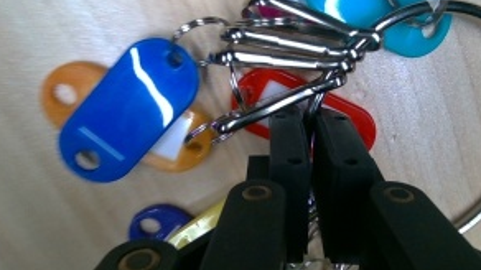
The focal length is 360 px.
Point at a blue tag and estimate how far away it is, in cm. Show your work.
Position in the image: (144, 94)
Endpoints: (73, 170), (183, 50)
Size in the image = sqrt((183 - 73)**2 + (170 - 50)**2) = 163 px
True size ~ 4.7 cm
Distance = focal length * true size / size in the image = 360 * 4.7 / 163 = 10.4 cm
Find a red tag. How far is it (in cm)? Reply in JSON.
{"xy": [262, 83], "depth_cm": 9.0}
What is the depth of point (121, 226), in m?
0.116
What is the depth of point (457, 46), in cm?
11.1
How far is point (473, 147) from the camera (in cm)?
12.5
